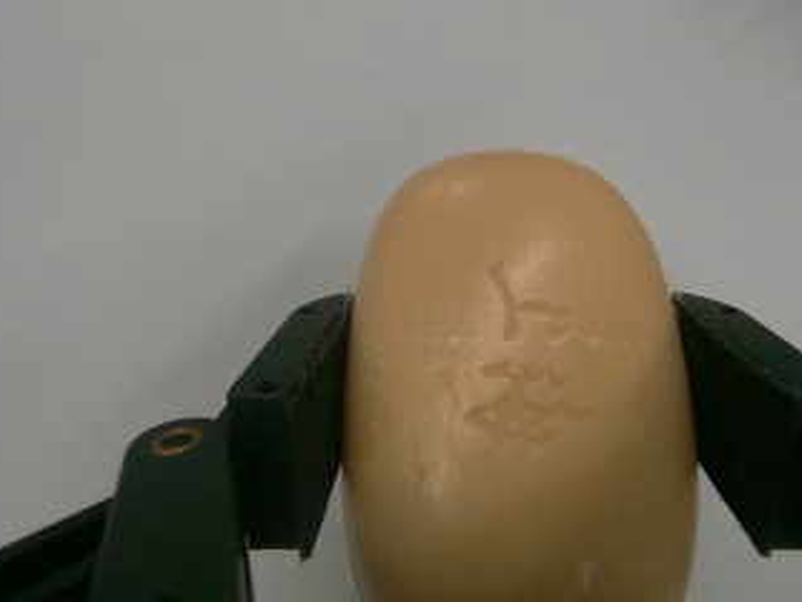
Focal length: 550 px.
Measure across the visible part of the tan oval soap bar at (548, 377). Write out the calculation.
Physical size ≈ 5.3 cm
Endpoints: (349, 377), (685, 377)
Size in the image = 685 - 349 = 336 px
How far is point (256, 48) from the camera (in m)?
0.21
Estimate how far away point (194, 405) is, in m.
0.15
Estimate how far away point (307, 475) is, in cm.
7.2
